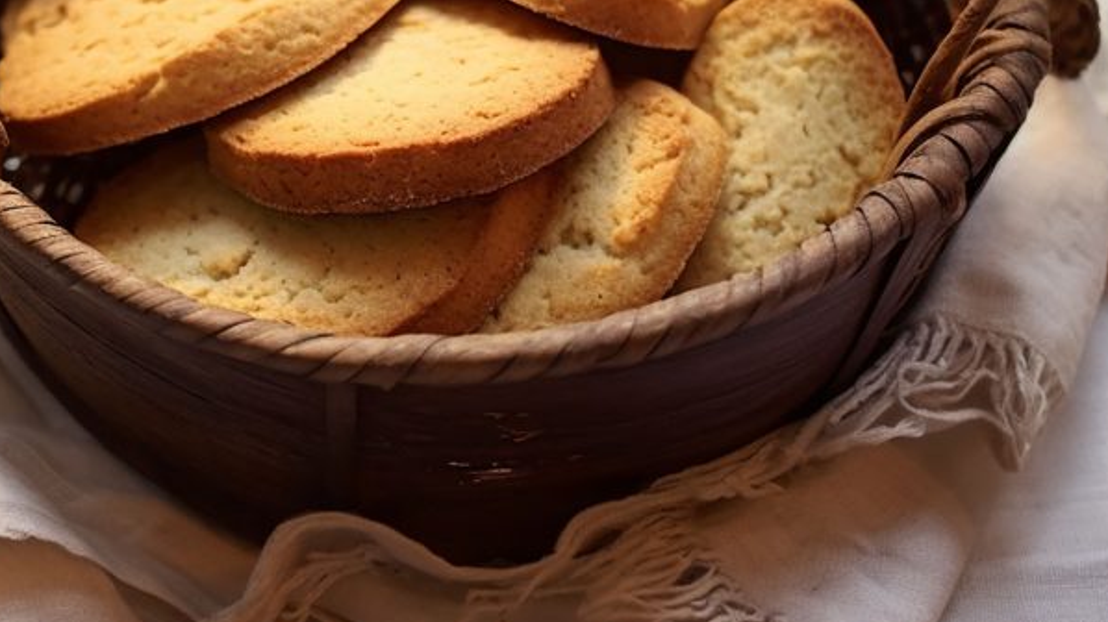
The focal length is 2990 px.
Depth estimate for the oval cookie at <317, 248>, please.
68.1 centimeters
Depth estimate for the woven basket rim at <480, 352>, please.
61.4 centimeters
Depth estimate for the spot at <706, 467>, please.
67.4 centimeters
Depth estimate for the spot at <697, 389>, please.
64.7 centimeters
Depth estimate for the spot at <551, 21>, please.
70.6 centimeters
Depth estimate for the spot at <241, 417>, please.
65.0 centimeters
